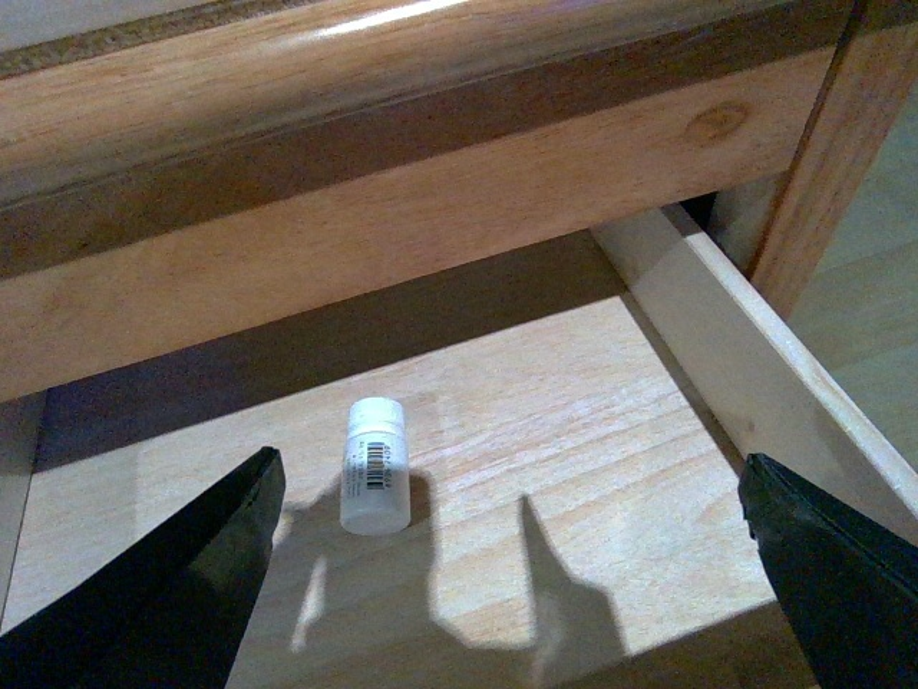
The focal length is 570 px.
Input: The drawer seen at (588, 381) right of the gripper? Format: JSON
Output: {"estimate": true}
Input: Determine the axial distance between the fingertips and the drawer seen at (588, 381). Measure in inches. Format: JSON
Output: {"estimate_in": 6.7}
